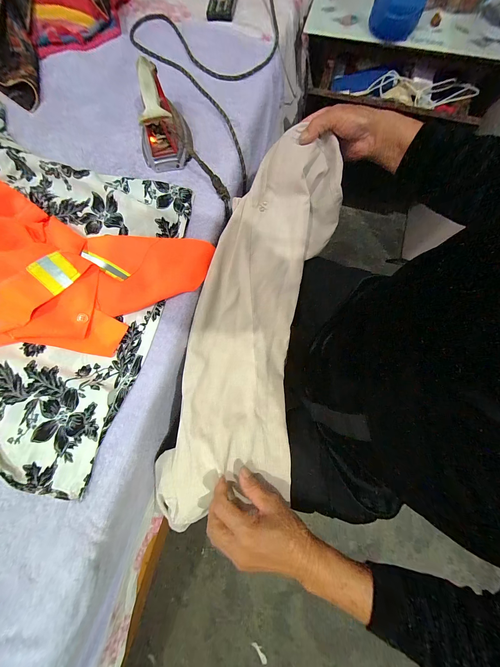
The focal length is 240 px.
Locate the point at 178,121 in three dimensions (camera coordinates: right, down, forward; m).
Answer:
(-0.136, -0.403, 0.448)

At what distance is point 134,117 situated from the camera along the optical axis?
47.5cm

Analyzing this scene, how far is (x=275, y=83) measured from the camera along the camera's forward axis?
546 millimetres

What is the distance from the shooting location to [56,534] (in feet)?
1.03

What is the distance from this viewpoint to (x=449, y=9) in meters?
0.52

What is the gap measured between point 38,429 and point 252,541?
33.1 cm

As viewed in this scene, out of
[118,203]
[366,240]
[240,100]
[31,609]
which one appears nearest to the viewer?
[31,609]

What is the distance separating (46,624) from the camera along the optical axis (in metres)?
0.28

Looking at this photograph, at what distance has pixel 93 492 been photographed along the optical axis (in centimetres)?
32.5

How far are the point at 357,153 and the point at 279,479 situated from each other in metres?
0.52

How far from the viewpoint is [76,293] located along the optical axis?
364 mm

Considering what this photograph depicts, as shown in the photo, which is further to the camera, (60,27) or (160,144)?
(60,27)

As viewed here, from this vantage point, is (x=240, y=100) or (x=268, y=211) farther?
(x=240, y=100)

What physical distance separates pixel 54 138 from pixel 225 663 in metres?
1.37

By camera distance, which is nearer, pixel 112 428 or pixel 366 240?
pixel 112 428

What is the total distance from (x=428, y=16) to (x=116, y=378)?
989 mm

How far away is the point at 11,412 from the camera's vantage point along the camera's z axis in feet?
1.12

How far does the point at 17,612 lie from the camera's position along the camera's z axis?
29.1cm

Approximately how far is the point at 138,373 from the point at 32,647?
333mm

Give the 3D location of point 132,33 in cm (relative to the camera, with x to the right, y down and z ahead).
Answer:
(-25.6, -65.4, 51.3)

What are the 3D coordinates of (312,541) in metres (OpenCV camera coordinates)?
(0.072, 0.240, 0.271)

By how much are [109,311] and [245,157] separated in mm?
415

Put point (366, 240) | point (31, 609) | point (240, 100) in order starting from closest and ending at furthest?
1. point (31, 609)
2. point (240, 100)
3. point (366, 240)
